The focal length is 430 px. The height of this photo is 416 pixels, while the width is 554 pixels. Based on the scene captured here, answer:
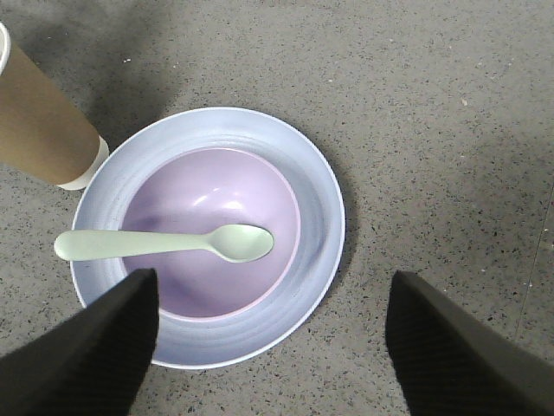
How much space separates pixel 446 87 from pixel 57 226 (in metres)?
0.381

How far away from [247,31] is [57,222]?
0.278 m

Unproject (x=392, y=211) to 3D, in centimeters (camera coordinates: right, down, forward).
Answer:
(9.8, 1.5, 36.2)

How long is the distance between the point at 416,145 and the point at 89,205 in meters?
0.290

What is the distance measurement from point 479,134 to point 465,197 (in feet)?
0.219

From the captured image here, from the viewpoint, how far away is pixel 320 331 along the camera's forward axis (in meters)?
0.322

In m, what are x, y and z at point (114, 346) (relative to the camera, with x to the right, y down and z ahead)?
(-0.033, 0.032, 0.090)

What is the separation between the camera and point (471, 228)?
1.148 feet

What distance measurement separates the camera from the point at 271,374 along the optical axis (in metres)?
0.311

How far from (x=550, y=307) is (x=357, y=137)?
7.97 inches

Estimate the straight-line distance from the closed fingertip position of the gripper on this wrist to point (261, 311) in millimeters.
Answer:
211

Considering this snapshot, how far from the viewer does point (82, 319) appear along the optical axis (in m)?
0.088

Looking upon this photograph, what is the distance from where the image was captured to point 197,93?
1.448 feet

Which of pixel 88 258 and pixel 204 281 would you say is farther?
pixel 204 281

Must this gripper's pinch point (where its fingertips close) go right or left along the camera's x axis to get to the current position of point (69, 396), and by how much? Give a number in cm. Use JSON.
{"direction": "left", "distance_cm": 3.3}

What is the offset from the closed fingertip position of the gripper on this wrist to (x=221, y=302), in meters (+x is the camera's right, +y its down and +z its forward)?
(-0.040, 0.050, 0.196)

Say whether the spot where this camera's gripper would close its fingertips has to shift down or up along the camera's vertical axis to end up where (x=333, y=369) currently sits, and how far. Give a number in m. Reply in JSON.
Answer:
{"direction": "down", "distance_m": 0.096}

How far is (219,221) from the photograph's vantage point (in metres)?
0.358

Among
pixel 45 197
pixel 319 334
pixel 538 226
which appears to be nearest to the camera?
pixel 319 334

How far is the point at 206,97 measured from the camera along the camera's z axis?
0.437 meters

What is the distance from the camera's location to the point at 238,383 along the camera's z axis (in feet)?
1.017

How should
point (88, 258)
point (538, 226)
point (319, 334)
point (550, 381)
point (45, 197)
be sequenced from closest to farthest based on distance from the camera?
point (550, 381)
point (88, 258)
point (319, 334)
point (538, 226)
point (45, 197)

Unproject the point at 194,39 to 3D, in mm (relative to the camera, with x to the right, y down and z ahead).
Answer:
(-90, -172, 481)

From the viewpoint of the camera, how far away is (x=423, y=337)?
3.85 inches

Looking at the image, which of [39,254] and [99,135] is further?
[99,135]

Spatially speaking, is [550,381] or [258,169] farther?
[258,169]

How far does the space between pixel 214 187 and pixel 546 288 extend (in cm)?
26.7
